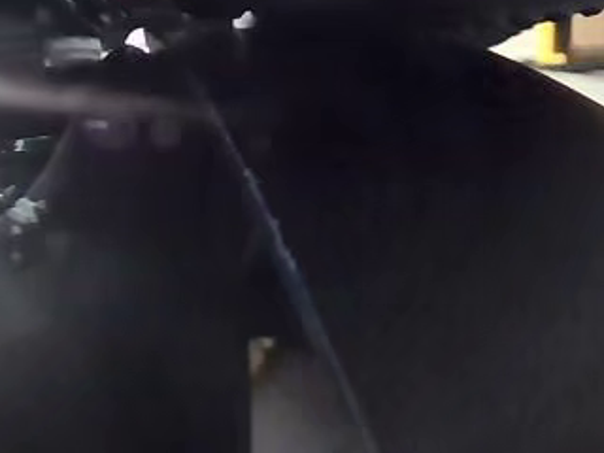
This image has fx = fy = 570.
The spot at (x=251, y=12) has a depth from the camera of 7 centimeters.
The picture puts the spot at (x=319, y=104) at a depth of 7 centimeters.
In this image, the depth of the spot at (x=131, y=233) is roughly 7 centimeters.
The scene depth at the spot at (x=248, y=223) is 7 centimeters.
The distance of the spot at (x=82, y=380) from the spot at (x=55, y=125) is about 3 centimeters.
The camera sees the spot at (x=55, y=125) at a depth of 6 centimeters.
